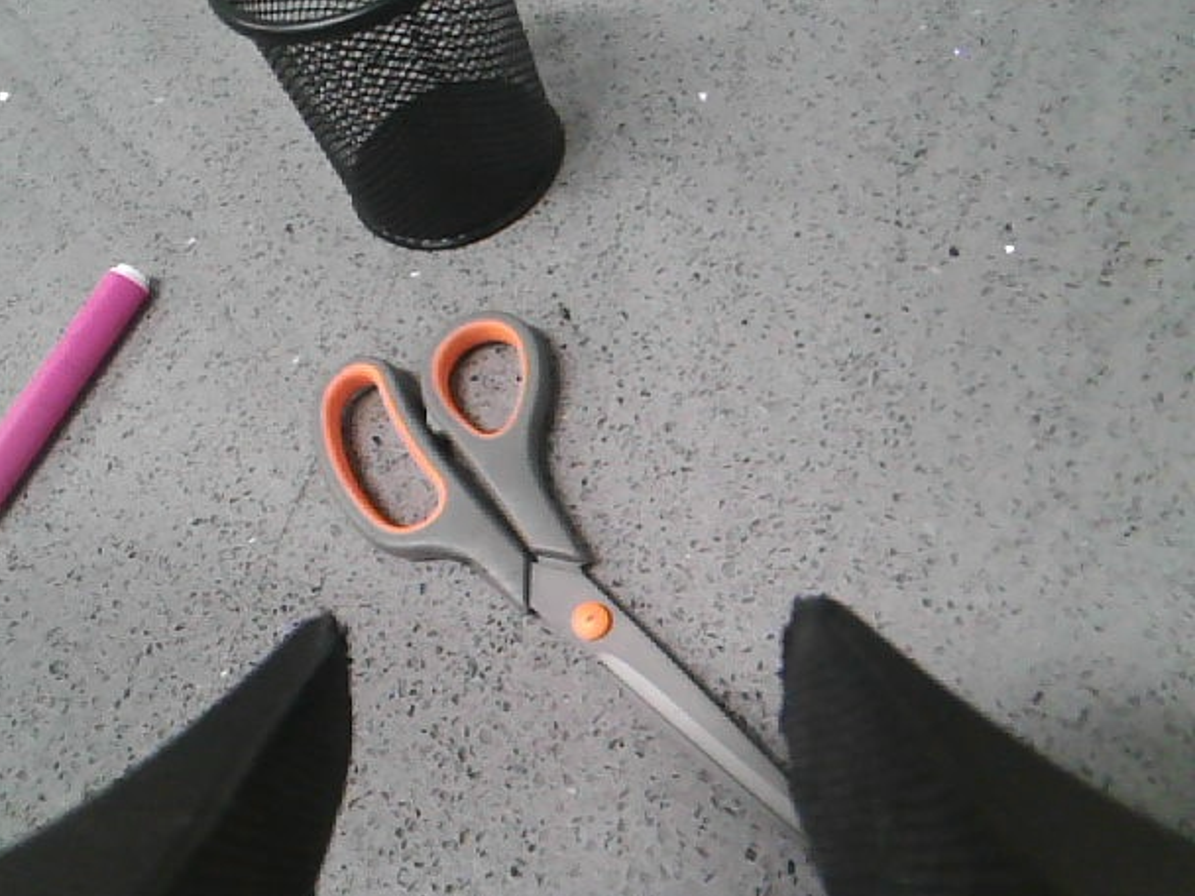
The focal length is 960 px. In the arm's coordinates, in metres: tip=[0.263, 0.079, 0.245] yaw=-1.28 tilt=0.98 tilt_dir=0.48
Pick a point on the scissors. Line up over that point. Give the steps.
Scissors: pixel (498, 521)
Spot straight below the gripper: (738, 861)
Gap right in the picture ≈ -0.054 m
Gap up in the picture ≈ 0.089 m
Picture right, in the arm's axes = (cos(yaw), sin(yaw)) = (cos(-1.28), sin(-1.28)) = (0.287, -0.958)
Picture up, in the arm's axes = (-sin(yaw), cos(yaw)) = (0.958, 0.287)
Move = gap right · picture right + gap up · picture up = -0.054 · (0.287, -0.958) + 0.089 · (0.958, 0.287) = (0.070, 0.077) m
Target = tip + move = (0.263, 0.079) + (0.070, 0.077) = (0.333, 0.156) m
Distance to move = √(0.070² + 0.077²) = 0.104 m
Lined up to begin with (within 0.02 m)? 0.104 ≥ 0.02, so no
